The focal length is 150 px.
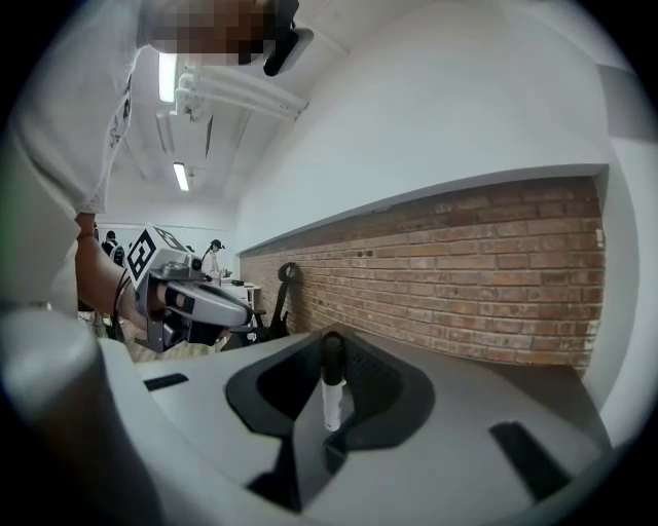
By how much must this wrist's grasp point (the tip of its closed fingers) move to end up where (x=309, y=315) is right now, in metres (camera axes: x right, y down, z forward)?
(-0.186, 0.429, 1.178)

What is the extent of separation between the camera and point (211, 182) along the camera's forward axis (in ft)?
10.276

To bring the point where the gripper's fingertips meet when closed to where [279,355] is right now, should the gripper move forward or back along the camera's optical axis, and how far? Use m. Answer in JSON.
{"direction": "back", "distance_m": 0.036}

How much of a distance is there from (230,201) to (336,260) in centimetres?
486.2

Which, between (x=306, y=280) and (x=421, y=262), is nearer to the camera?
(x=421, y=262)

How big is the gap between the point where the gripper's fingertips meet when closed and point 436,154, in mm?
673

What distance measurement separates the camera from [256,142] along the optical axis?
82.67 inches

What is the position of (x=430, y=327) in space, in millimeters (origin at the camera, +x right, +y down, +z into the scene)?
(423, 291, 577)

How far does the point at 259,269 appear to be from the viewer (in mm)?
2517

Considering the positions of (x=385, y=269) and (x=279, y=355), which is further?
(x=385, y=269)

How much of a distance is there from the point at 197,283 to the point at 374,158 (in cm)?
79.9

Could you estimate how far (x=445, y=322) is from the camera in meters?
0.530

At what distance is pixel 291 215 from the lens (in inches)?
50.41

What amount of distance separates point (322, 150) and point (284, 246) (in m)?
1.083

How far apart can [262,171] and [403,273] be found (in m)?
2.598

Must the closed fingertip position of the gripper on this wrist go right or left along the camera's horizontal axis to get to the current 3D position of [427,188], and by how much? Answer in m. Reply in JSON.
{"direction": "right", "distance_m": 0.358}

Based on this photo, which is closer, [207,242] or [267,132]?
[267,132]

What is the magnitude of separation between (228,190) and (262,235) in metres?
3.165

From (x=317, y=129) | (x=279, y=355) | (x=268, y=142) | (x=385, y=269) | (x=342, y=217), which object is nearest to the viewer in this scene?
(x=279, y=355)

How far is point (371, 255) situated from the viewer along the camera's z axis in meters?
0.831

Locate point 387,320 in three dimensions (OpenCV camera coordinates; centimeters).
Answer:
(28.0, 30.8, 74.1)

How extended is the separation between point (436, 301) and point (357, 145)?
2.845 feet

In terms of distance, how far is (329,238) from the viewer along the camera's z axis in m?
1.109

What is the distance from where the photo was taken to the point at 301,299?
54.74 inches

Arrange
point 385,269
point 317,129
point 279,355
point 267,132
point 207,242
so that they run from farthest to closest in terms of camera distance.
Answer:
point 207,242
point 267,132
point 317,129
point 385,269
point 279,355

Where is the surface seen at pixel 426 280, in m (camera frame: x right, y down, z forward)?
(0.403, 0.091, 0.607)

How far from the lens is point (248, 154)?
94.15 inches
